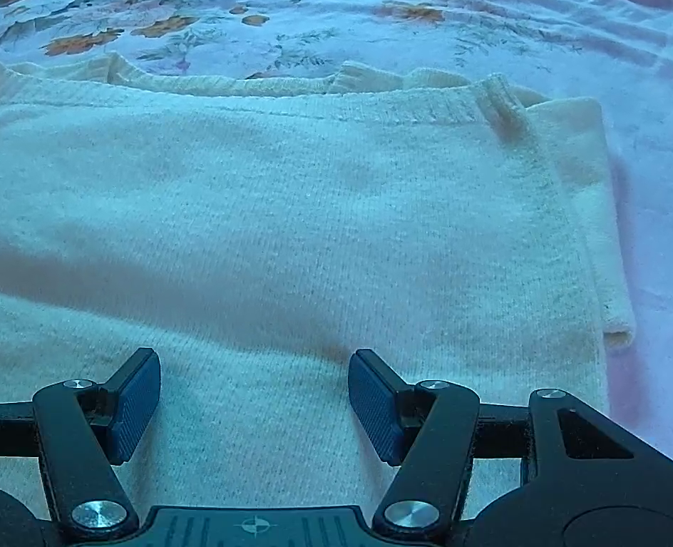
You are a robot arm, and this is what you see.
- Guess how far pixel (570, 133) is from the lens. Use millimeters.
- 250 millimeters
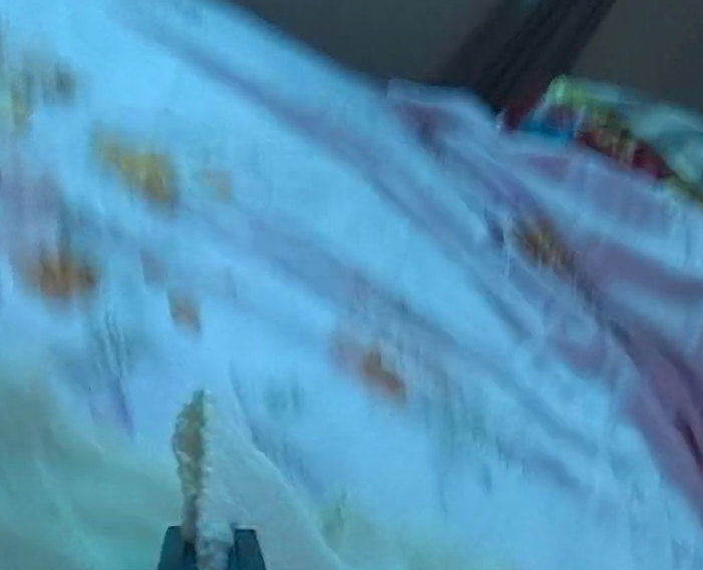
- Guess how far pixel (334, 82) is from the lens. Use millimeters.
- 1027 millimeters
